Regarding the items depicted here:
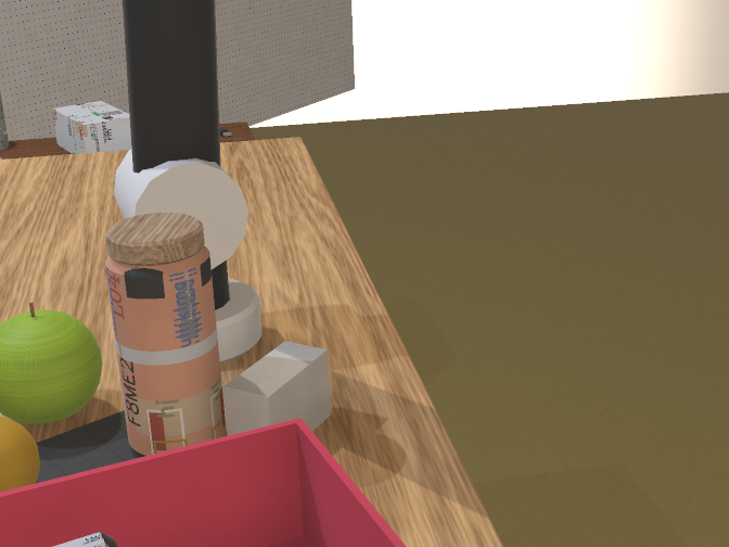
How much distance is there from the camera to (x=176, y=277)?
0.639 m

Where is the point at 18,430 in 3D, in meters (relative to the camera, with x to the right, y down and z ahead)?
(-0.203, 0.092, 0.635)

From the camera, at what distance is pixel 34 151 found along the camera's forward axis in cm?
193.1

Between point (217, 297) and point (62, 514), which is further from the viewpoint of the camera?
point (217, 297)

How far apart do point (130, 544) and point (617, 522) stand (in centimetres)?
164.2

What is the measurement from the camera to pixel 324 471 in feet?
1.793

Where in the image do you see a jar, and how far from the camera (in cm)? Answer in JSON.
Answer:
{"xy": [165, 331], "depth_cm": 64.9}

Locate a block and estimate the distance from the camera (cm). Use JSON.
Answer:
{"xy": [280, 390], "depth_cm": 67.2}

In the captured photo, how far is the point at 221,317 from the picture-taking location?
2.661 feet

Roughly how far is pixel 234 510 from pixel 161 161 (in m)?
0.293

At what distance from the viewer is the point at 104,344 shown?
85.6cm

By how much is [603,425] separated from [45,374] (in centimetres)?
186.2

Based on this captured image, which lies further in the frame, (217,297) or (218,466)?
(217,297)

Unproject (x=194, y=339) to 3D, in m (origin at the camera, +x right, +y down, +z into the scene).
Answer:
(-0.104, 0.040, 0.659)

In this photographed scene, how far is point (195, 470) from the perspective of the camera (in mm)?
561

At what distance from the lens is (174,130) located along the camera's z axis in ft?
2.503

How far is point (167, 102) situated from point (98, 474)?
1.013 ft

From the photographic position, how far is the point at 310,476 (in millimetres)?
571
